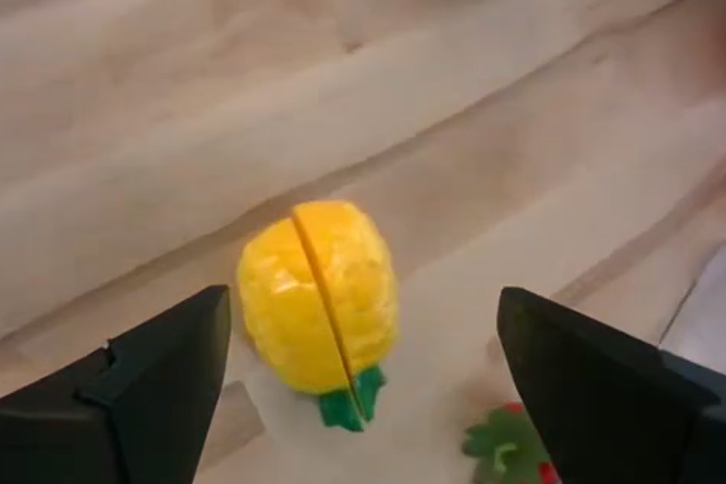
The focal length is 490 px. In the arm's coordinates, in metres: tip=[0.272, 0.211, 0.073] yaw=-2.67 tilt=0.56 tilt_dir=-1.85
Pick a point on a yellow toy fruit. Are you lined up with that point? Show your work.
Yellow toy fruit: pixel (315, 279)
Spot straight below the gripper: (319, 295)
Error right in the image ≈ 0.000 m
Error up in the image ≈ 0.004 m
Image right, in the arm's axes = (cos(yaw), sin(yaw)) = (cos(-2.67), sin(-2.67)) = (-0.891, -0.454)
Image up, in the arm's axes = (-sin(yaw), cos(yaw)) = (0.454, -0.891)
Move = error right × image right + error up × image up = 0.000 × (-0.891, -0.454) + 0.004 × (0.454, -0.891) = (0.002, -0.004) m
Target = tip + move = (0.272, 0.211) + (0.002, -0.004) = (0.274, 0.207) m
Length of the move = √(0.002² + (-0.004)²) = 0.004 m
Lined up (within 0.02 m)? 0.004 < 0.02, so yes
